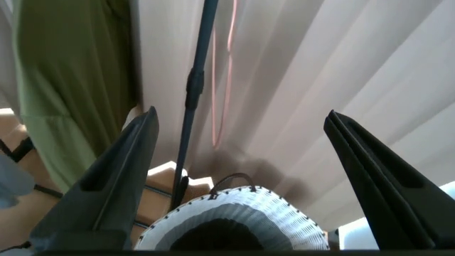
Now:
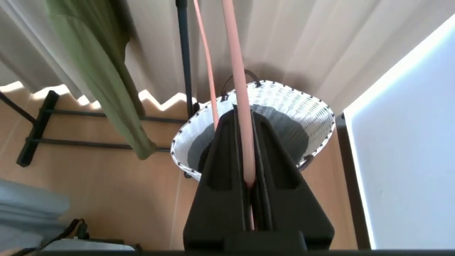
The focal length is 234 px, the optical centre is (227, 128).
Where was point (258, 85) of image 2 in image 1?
[253, 190]
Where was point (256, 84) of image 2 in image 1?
[251, 188]
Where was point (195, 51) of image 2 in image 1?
[198, 132]
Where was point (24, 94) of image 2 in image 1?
[13, 121]
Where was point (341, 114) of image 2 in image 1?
[335, 230]
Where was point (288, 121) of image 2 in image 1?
[278, 232]
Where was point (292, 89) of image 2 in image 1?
[288, 204]
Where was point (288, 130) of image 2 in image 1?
[275, 241]
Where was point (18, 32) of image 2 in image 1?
hidden
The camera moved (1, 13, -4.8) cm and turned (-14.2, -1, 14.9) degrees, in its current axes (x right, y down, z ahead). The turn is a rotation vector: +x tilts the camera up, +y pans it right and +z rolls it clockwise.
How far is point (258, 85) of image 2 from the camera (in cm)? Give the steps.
Same point in image 1: (253, 190)
Lens distortion: small
Without the rotation = (253, 190) rotated by (14.2, 1, -14.9) degrees = (264, 122)
Shift in y = 122 - 85 = 37 px
Pixels from centre = 122 - 128 = -6 px
Depth = (focal length * move down - pixels from centre * move ahead) / shift = (234 * 13 - (-6) * (-4.8)) / 37 = (3042 - 28.8) / 37 = 3013.2 / 37 = 81.4 cm
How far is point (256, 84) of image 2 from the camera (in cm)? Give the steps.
Same point in image 1: (251, 188)
Lens distortion: small
Without the rotation = (251, 188) rotated by (14.2, 1, -14.9) degrees = (261, 121)
Shift in y = 121 - 84 = 37 px
Pixels from centre = 121 - 128 = -7 px
Depth = (focal length * move down - pixels from centre * move ahead) / shift = (234 * 13 - (-7) * (-4.8)) / 37 = (3042 - 33.6) / 37 = 3008.4 / 37 = 81.3 cm
